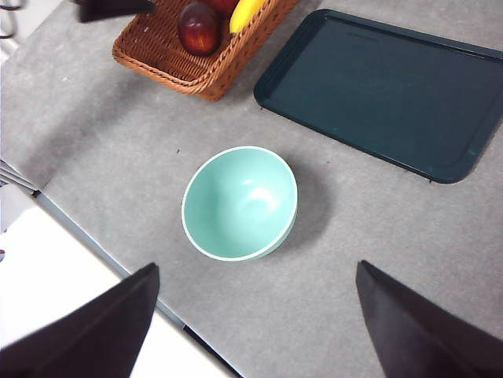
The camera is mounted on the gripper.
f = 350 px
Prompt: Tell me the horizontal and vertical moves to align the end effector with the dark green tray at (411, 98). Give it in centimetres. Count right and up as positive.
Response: (16.7, 2.3)

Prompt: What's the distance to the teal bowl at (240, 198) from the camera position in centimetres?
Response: 40.6

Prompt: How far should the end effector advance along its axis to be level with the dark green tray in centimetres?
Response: 29.3

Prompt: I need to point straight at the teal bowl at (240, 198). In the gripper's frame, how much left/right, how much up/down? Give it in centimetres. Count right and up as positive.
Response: (-2.1, -8.6)

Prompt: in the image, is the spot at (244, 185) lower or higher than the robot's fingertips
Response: Higher.

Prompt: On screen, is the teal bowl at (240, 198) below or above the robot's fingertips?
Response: Above.

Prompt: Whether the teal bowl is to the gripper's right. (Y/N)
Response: N.

